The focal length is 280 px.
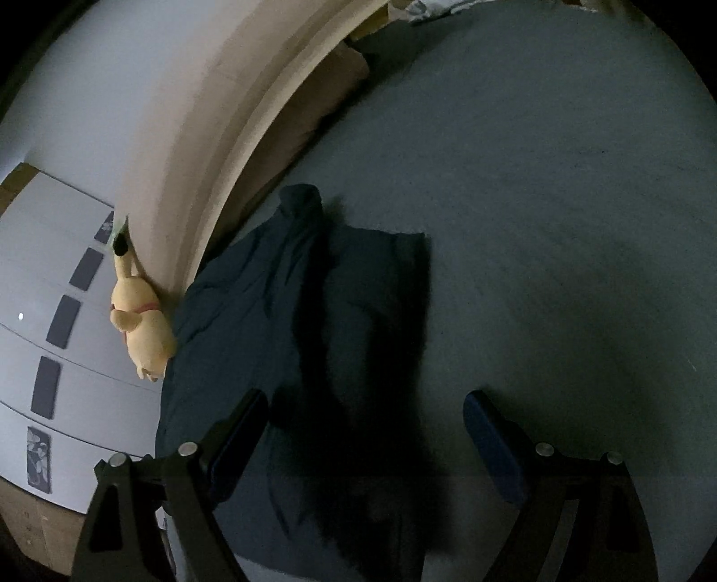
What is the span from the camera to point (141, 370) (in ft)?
1.477

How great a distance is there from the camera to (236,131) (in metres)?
0.317

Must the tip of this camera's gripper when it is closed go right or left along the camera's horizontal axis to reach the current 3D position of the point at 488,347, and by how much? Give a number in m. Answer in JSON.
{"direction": "right", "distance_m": 0.057}

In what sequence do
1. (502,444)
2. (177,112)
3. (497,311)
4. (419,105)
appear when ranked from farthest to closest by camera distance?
(177,112)
(419,105)
(497,311)
(502,444)

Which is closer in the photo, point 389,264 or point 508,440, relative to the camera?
point 508,440

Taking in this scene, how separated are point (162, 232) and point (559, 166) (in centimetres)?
61.4

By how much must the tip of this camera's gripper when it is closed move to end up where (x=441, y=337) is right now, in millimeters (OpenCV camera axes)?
(39, -25, 6)

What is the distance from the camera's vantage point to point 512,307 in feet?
0.375

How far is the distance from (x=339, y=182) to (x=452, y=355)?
215 mm

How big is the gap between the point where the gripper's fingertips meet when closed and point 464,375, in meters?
0.048

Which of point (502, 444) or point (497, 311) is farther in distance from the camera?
point (497, 311)

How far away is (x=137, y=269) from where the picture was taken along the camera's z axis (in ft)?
1.656

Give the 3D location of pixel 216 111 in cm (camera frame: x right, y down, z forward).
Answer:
(-21.4, -30.0, 28.2)

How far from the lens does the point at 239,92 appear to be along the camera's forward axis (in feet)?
0.876

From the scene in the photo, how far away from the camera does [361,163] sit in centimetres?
24.4

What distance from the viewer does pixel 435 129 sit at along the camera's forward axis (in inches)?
7.23

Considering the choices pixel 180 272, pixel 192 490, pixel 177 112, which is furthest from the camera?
pixel 180 272

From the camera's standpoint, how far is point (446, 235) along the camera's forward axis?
151 mm

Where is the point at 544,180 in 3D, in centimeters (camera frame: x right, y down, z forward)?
(9.8, -7.2, 11.1)

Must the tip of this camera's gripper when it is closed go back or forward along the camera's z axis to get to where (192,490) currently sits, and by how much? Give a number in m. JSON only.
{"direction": "back", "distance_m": 0.076}

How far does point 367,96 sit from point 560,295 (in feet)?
1.244

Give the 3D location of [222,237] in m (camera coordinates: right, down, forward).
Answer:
(-0.288, -0.161, 0.505)

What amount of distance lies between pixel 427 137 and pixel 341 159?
122 mm

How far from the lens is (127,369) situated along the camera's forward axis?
999 mm

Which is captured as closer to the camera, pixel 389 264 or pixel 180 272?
pixel 389 264

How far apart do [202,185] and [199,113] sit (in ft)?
0.435
